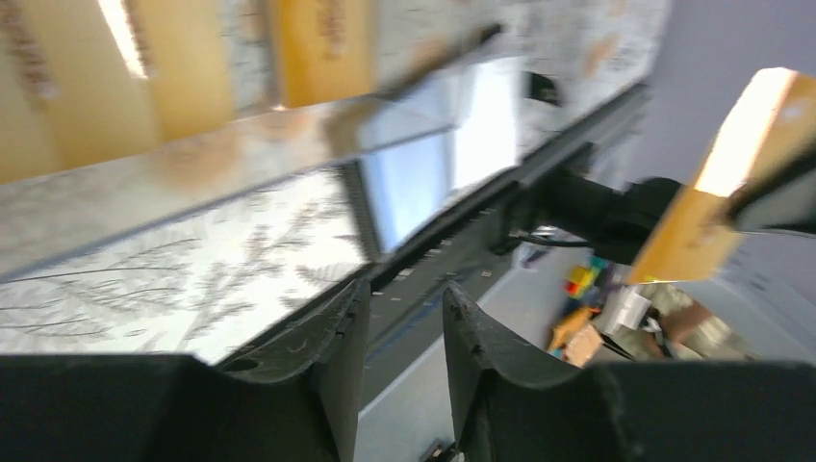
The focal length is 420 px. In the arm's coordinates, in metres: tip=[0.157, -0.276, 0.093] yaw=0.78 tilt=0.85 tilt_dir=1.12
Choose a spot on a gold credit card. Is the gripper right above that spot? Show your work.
Gold credit card: at (321, 28)
Going straight down, the gripper lands at: (268, 198)
Error right in the picture ≈ 0.041 m
Error up in the picture ≈ 0.071 m
Picture right, in the arm's axes = (cos(yaw), sin(yaw)) = (cos(0.78), sin(0.78)) = (0.711, 0.703)
Picture up, in the arm's axes = (-sin(yaw), cos(yaw)) = (-0.703, 0.711)
Move = error right · picture right + error up · picture up = 0.041 · (0.711, 0.703) + 0.071 · (-0.703, 0.711) = (-0.021, 0.079) m
Target = tip + move = (0.157, -0.276) + (-0.021, 0.079) = (0.136, -0.197) m
Length of the move = √((-0.021)² + 0.079²) = 0.082 m
Lined up (within 0.02 m)? 0.082 ≥ 0.02, so no
